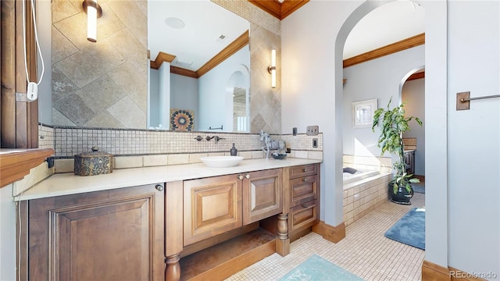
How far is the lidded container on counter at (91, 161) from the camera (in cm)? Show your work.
Endpoints: (73, 161), (113, 161)
Actual size ≈ 24.3 cm
Size in the image = 113 − 73 = 40 px
Focal length ≈ 190 px
Distance = focal length × actual size ÷ size in the image = 190 × 24.3 ÷ 40 = 115.4 cm
